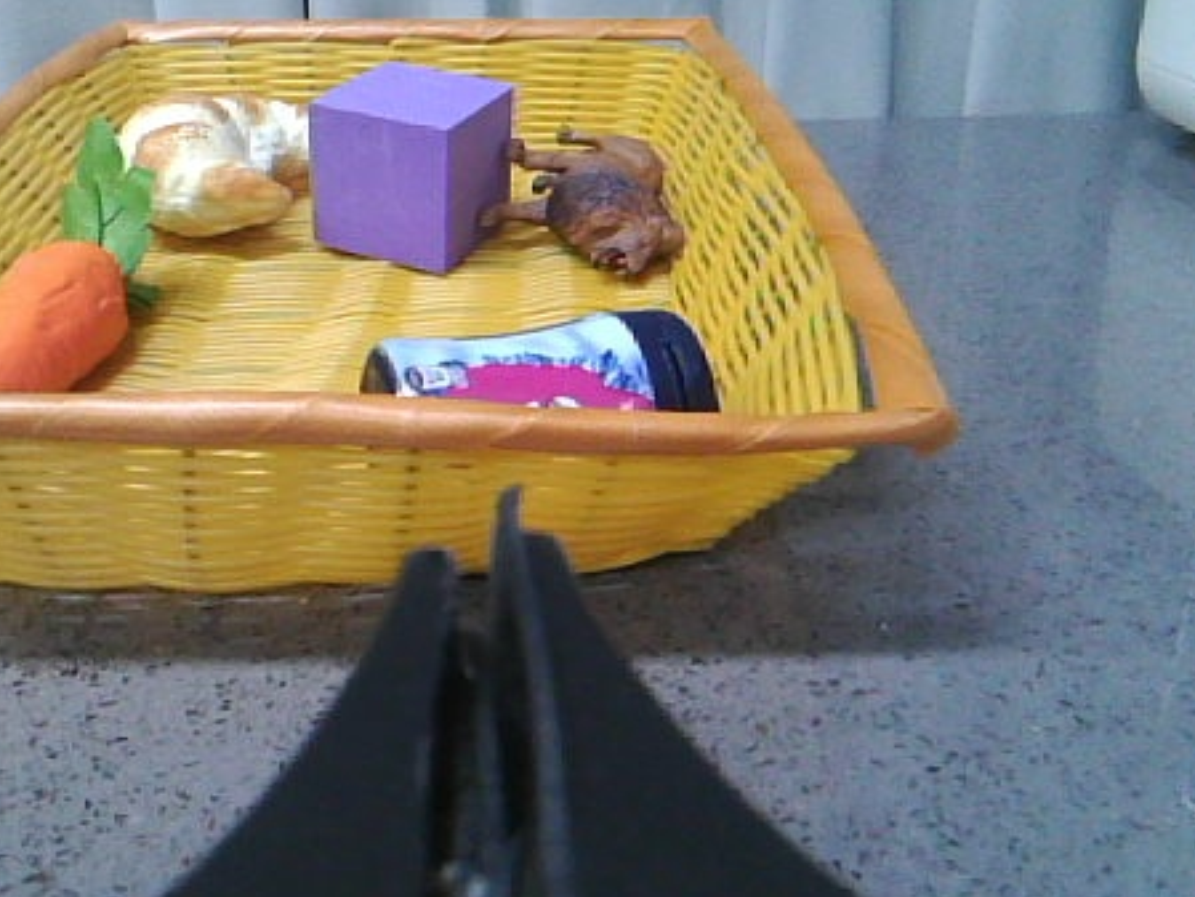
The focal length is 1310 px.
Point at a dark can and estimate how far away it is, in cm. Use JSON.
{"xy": [637, 358], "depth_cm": 31.0}
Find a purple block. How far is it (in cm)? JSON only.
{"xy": [405, 142], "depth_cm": 47.8}
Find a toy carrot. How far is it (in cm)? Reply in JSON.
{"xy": [57, 315], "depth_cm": 39.1}
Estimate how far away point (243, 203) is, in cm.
50.2
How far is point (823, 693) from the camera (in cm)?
27.4
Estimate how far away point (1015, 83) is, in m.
0.760
